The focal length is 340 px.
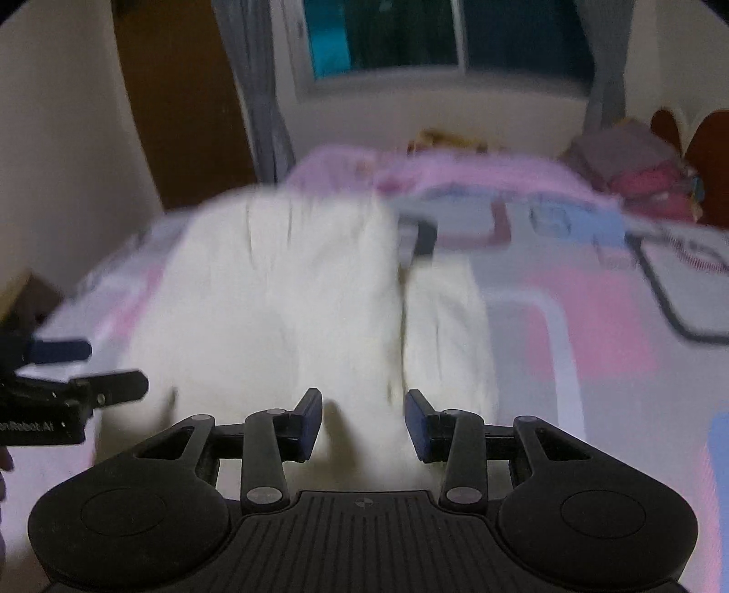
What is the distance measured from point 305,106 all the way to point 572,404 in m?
1.838

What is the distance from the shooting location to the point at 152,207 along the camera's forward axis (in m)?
2.037

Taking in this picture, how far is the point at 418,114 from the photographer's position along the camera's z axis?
4.919 feet

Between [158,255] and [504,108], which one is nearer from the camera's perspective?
[158,255]

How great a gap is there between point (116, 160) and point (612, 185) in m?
2.853

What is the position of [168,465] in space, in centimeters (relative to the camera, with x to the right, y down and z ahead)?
(-4.2, 3.2, 5.9)

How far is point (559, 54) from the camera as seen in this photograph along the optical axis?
45.21 inches

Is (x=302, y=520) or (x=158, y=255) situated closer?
(x=302, y=520)

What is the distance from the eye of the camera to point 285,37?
1300mm

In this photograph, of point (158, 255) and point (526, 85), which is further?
point (526, 85)

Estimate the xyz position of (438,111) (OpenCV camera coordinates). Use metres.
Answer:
(0.374, -1.030, 1.473)

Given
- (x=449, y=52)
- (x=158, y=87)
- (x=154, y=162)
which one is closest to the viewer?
(x=449, y=52)

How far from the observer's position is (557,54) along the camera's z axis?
3.783 ft

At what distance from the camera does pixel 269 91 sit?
1.445 metres

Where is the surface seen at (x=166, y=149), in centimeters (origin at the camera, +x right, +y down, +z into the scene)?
(-127.7, -107.5, 173.5)

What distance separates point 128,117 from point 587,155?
2709 mm

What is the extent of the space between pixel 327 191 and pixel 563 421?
86.9 centimetres

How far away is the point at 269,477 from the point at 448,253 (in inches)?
14.57

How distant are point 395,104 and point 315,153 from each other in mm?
762

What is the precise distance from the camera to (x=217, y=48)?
4.310 ft

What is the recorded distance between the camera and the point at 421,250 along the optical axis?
0.408m

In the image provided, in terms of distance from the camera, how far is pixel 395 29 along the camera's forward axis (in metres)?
1.264

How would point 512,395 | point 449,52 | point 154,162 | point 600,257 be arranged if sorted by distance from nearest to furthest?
point 512,395 < point 600,257 < point 449,52 < point 154,162
